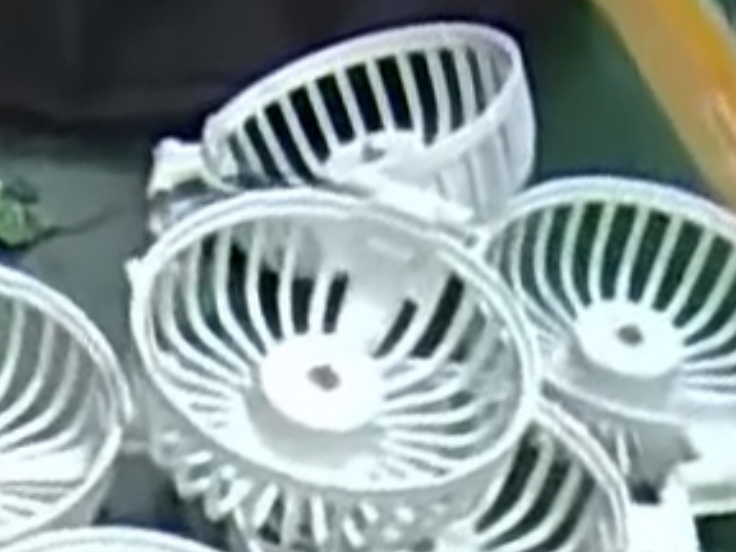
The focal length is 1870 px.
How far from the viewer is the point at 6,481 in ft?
1.46

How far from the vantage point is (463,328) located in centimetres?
44.5

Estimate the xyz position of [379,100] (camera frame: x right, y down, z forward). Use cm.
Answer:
(0.3, -5.1, 54.6)

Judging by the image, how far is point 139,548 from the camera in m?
0.40

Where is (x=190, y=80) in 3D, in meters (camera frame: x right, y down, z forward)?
(-0.051, -0.057, 0.541)

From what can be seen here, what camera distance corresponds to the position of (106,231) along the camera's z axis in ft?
1.69

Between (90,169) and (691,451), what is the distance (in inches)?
7.65

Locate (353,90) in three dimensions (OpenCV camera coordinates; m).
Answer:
(-0.004, -0.054, 0.546)

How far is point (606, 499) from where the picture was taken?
437mm

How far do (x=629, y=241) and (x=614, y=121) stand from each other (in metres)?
0.09

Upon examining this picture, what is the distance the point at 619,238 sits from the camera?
1.730 ft

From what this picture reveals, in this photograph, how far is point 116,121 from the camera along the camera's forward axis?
0.54m

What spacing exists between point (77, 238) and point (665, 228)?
16.0cm

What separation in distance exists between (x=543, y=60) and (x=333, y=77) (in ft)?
0.28

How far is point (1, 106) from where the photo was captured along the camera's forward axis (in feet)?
1.75

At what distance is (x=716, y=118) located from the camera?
1.998ft

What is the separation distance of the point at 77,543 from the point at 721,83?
12.25 inches
